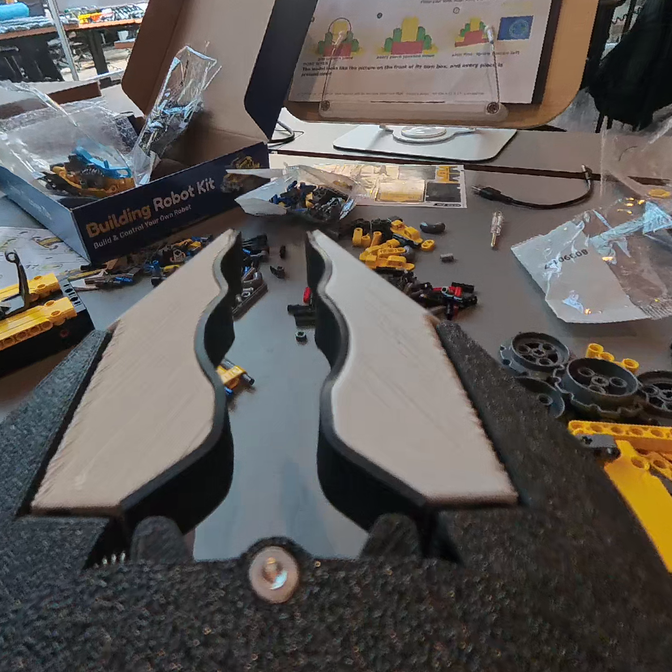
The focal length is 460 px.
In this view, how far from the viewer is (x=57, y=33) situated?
2675mm

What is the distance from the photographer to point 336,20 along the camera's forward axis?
52.7 cm

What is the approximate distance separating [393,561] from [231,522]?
17.9cm

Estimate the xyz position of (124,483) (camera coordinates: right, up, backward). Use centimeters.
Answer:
(-3.1, -2.0, -6.5)

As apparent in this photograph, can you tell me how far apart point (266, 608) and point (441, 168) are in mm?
565

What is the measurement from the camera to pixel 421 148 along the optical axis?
23.90 inches

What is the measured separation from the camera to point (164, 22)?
0.613 metres

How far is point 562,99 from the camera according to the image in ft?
1.571

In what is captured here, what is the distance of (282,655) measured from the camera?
1.95 inches

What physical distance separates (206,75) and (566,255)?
1.431ft

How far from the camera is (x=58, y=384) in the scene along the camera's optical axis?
77 mm

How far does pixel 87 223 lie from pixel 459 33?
447 mm

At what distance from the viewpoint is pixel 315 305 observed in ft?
1.111

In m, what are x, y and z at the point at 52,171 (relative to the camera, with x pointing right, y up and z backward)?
(-0.344, 0.200, -0.490)

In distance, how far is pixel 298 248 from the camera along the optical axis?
41.4cm

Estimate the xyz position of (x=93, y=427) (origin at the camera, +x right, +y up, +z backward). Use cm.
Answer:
(-3.9, -1.4, -7.1)
